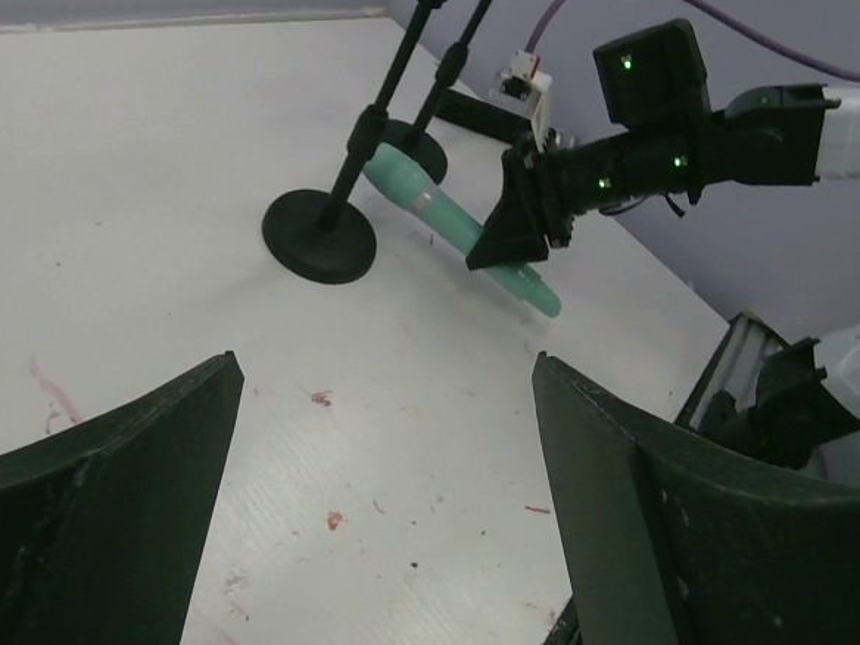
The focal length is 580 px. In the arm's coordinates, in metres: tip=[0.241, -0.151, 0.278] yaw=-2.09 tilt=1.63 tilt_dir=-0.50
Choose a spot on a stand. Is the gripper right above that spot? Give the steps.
Stand: pixel (315, 233)
Where the gripper would land: (218, 623)
Error right in the picture ≈ 0.015 m
Error up in the picture ≈ 0.317 m
Picture right, in the arm's axes = (cos(yaw), sin(yaw)) = (cos(-2.09), sin(-2.09)) = (-0.496, -0.868)
Picture up, in the arm's axes = (-sin(yaw), cos(yaw)) = (0.868, -0.496)
Move = error right × picture right + error up × picture up = 0.015 × (-0.496, -0.868) + 0.317 × (0.868, -0.496) = (0.268, -0.170) m
Target = tip + move = (0.241, -0.151) + (0.268, -0.170) = (0.509, -0.321) m
Distance to move = √(0.268² + (-0.170)²) = 0.317 m
Lined up (within 0.02 m)? 0.317 ≥ 0.02, so no
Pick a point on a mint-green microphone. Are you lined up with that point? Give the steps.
Mint-green microphone: pixel (395, 174)
Where the gripper would land: (218, 623)
Error right in the picture ≈ 0.071 m
Error up in the picture ≈ 0.371 m
Picture right, in the arm's axes = (cos(yaw), sin(yaw)) = (cos(-2.09), sin(-2.09)) = (-0.496, -0.868)
Picture up, in the arm's axes = (-sin(yaw), cos(yaw)) = (0.868, -0.496)
Move = error right × picture right + error up × picture up = 0.071 × (-0.496, -0.868) + 0.371 × (0.868, -0.496) = (0.287, -0.246) m
Target = tip + move = (0.241, -0.151) + (0.287, -0.246) = (0.528, -0.397) m
Distance to move = √(0.287² + (-0.246)²) = 0.378 m
Lined up (within 0.02 m)? 0.378 ≥ 0.02, so no
